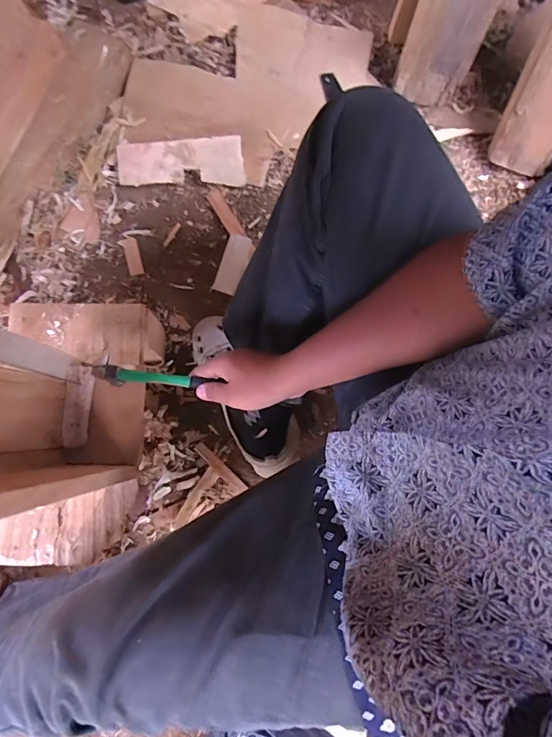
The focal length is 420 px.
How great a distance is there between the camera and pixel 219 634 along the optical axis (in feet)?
1.19

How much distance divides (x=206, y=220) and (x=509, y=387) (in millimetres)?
664

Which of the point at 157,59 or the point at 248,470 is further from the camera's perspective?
the point at 157,59

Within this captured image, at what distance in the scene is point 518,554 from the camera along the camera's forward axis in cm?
22.9

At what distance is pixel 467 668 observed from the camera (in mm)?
187

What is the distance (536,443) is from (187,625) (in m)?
0.32

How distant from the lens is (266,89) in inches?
32.81

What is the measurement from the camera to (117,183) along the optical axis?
812 mm

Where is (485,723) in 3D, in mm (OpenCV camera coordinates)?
(78, 133, 157)

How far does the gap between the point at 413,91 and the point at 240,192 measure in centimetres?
39.2

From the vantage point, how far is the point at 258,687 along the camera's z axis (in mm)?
359

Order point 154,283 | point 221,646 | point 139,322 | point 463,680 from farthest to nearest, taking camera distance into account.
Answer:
point 154,283 → point 139,322 → point 221,646 → point 463,680

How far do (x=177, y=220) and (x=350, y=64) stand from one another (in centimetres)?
46.2

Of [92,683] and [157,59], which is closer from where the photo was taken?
[92,683]

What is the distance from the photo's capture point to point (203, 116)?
0.82 meters

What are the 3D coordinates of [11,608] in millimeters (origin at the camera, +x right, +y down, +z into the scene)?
(-379, 343, 602)

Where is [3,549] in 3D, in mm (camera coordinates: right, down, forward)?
(-377, 249, 581)

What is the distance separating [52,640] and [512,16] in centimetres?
132.5

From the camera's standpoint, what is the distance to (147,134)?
819mm

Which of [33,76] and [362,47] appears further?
[362,47]

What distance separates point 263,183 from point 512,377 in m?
0.66

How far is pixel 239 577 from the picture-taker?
38.8 cm

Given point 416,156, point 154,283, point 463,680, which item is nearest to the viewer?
point 463,680
